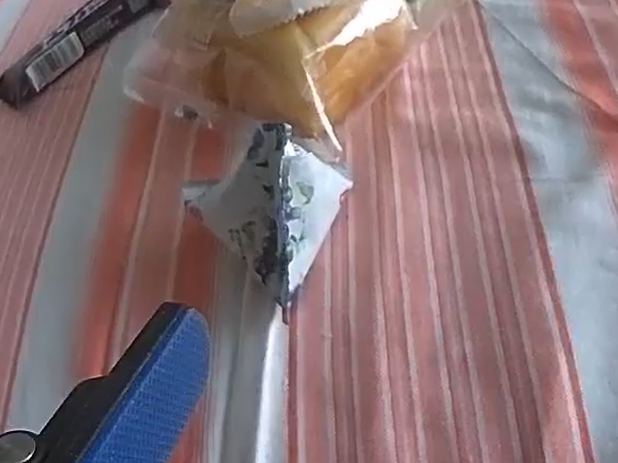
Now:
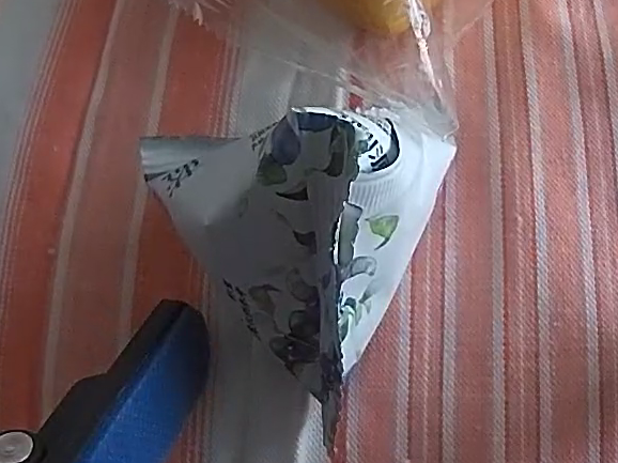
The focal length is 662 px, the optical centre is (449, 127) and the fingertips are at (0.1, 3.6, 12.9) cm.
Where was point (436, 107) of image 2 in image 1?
[340, 162]
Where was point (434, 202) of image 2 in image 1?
[339, 203]
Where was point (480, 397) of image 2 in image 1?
[369, 298]
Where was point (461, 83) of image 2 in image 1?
[354, 152]
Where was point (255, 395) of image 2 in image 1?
[242, 310]
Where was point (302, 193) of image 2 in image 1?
[265, 163]
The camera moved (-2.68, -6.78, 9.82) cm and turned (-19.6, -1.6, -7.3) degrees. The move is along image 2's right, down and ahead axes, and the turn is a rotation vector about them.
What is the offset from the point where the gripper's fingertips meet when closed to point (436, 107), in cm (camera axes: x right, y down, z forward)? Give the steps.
Match in image 1: (340, 162)
Lens distortion: small
Corrected for the turn = (340, 162) rotated by (19.6, 1.6, 7.3) degrees = (366, -83)
Parallax in y = -83 - 107 = -190 px
Pixels from centre = -83 - 127 = -210 px
Depth = (focal length × move down - pixels from centre × move ahead) / parallax = (662 × (-6.78) - (-210) × 9.82) / (-190) = (-4488.36 - (-2062.2)) / (-190) = -2426.16 / (-190) = 12.8 cm
Right of the camera = (x - centre x) × depth / focal length = (436 - 449) × 12.8 / 662 = -0.3 cm
Down from the camera = (y - centre y) × depth / focal length = (107 - 127) × 12.8 / 662 = -0.4 cm
From the fingertips = (right, down, depth) - fingertips = (-0.3, -0.4, 12.8) - (0.1, 3.6, 12.9) = (-0.4, -4.0, -0.1) cm
Would the fingertips close on that exact spot? no
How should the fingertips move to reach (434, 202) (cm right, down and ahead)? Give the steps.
Match in image 1: (339, 203)
Lens distortion: small
Corrected for the turn = (339, 203) rotated by (19.6, 1.6, 7.3) degrees = (362, -40)
Parallax in y = -40 - 202 = -242 px
Pixels from centre = -40 - 127 = -167 px
Depth = (focal length × move down - pixels from centre × move ahead) / parallax = (662 × (-6.78) - (-167) × 9.82) / (-242) = (-4488.36 - (-1639.94)) / (-242) = -2848.42 / (-242) = 11.8 cm
Right of the camera = (x - centre x) × depth / focal length = (434 - 449) × 11.8 / 662 = -0.3 cm
Down from the camera = (y - centre y) × depth / focal length = (202 - 127) × 11.8 / 662 = 1.3 cm
From the fingertips = (right, down, depth) - fingertips = (-0.3, 1.3, 11.8) - (0.1, 3.6, 12.9) = (-0.4, -2.3, -1.1) cm
Would the fingertips close on that exact spot? no
